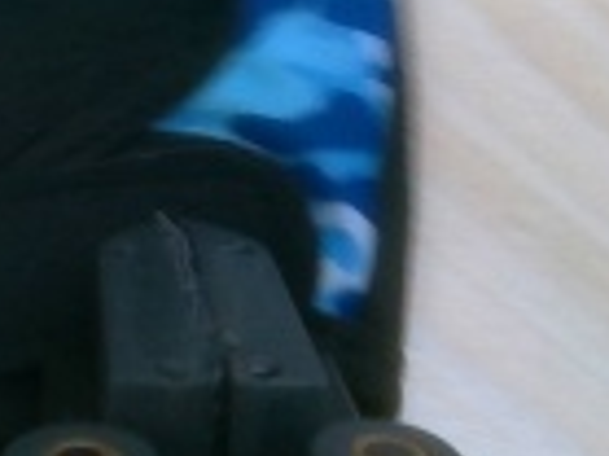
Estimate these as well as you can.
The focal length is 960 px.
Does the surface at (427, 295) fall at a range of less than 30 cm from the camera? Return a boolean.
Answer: True
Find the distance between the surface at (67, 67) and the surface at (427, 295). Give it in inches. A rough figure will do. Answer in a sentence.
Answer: As the crow flies, the surface at (67, 67) to the surface at (427, 295) is 2 in.
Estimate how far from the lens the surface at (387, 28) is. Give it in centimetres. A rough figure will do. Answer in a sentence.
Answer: The surface at (387, 28) sits 12 cm from the camera.
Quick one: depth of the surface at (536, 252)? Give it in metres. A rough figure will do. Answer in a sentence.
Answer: The camera is separated from the surface at (536, 252) by 0.13 m.
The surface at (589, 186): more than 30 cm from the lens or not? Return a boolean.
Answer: False
